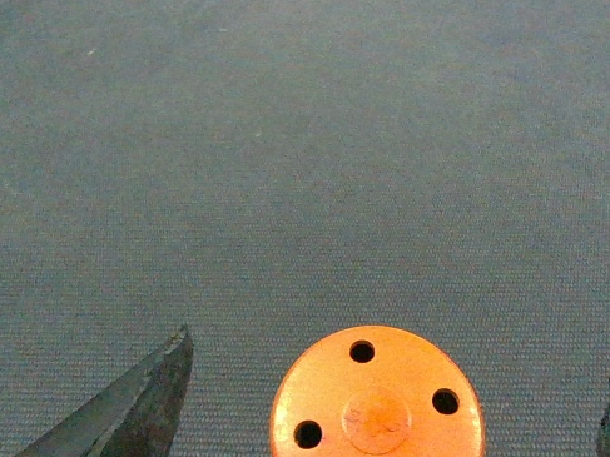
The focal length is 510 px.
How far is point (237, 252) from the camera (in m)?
0.242
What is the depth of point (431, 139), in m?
0.297
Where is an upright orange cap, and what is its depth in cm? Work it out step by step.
Position in the image: (377, 425)
Edges: (271, 427), (484, 427)
Size in the image = 484 − 271 = 213 px
Real size ≈ 4.3 cm
Depth = focal length × real size ÷ size in the image = 510 × 4.3 ÷ 213 = 10.3 cm
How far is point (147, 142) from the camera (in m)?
0.307
